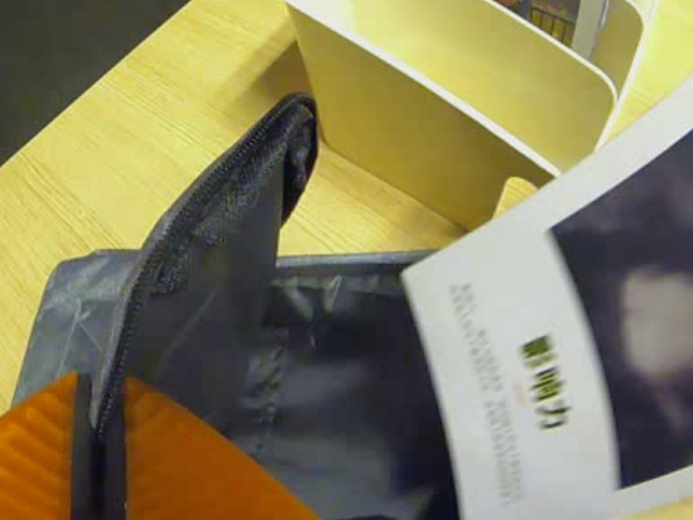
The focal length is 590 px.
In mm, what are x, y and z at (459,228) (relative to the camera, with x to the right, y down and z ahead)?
(97, -26, 488)

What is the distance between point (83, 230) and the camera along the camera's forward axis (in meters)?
0.504

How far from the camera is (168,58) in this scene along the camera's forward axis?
0.569m

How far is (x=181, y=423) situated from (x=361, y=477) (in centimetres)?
31.5

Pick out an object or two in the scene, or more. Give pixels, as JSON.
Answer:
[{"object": "book", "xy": [665, 297]}, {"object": "schoolbag", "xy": [267, 351]}]

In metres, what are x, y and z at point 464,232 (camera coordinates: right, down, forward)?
(0.102, -0.022, 0.487)

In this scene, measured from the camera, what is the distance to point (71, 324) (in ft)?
1.412

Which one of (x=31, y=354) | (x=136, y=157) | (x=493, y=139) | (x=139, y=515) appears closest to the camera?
(x=139, y=515)

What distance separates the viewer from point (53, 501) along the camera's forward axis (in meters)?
0.085

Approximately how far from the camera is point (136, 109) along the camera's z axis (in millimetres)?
549

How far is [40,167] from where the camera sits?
1.738 ft

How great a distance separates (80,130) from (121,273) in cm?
21.9

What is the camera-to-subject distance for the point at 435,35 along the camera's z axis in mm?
426

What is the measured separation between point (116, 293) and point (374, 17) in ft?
1.090

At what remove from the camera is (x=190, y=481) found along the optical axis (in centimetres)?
10.0

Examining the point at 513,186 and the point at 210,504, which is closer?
the point at 210,504

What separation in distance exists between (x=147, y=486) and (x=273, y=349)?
1.114 ft

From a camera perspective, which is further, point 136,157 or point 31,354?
point 136,157
